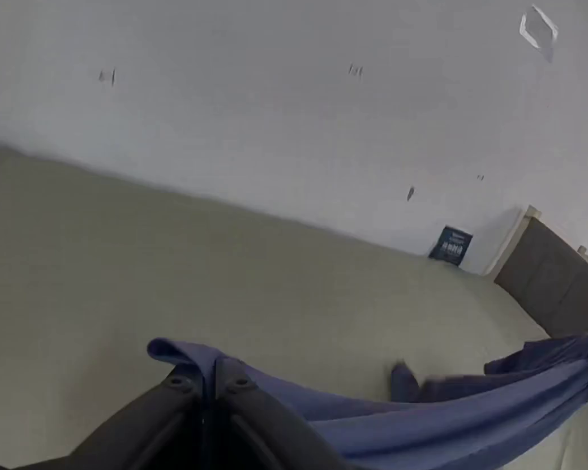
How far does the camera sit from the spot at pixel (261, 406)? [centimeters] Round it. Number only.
8
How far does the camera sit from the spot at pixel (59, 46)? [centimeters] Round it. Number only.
59
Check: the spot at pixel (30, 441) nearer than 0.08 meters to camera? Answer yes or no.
No
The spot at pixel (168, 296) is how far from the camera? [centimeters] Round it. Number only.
46
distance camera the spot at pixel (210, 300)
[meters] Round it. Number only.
0.49
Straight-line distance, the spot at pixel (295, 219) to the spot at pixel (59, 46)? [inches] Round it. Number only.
34
